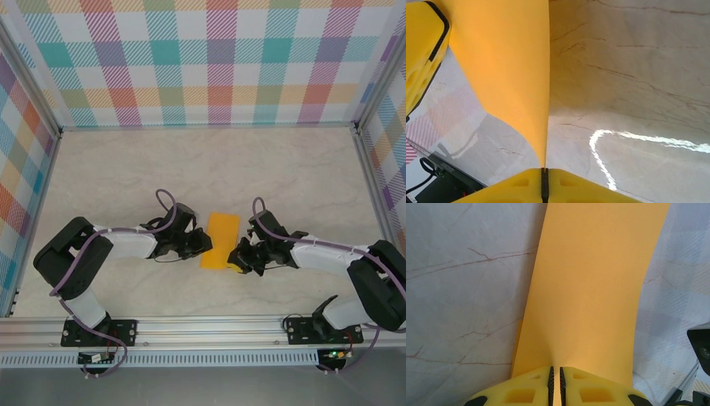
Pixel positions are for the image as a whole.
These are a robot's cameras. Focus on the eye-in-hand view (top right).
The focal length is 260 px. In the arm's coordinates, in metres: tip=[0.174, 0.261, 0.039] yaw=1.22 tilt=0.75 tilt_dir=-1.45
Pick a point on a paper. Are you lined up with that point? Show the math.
Paper: at (497, 35)
Where the gripper would land if lowered straight down: (592, 126)
Error right in the image ≈ -0.046 m
Error up in the image ≈ 0.029 m
Image right, in the arm's axes = (cos(yaw), sin(yaw)) = (cos(1.22), sin(1.22)) = (0.344, 0.939)
Image up, in the arm's axes = (-sin(yaw), cos(yaw)) = (-0.939, 0.344)
Move = error right * image right + error up * image up = -0.046 * (0.344, 0.939) + 0.029 * (-0.939, 0.344) = (-0.043, -0.033) m
New position = tip + move = (0.174, 0.261) + (-0.043, -0.033) = (0.131, 0.228) m
Distance to move = sqrt((-0.043)^2 + (-0.033)^2) = 0.054 m
Lined up (within 0.02 m)? 0.054 >= 0.02, so no
